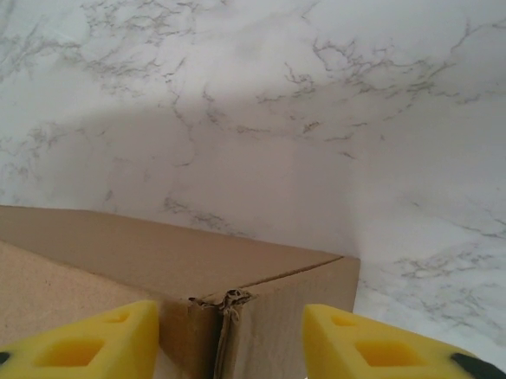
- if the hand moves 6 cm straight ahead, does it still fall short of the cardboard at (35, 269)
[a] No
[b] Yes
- [a] No
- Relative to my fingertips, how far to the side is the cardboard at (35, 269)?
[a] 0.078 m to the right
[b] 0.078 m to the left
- [b] 0.078 m to the left
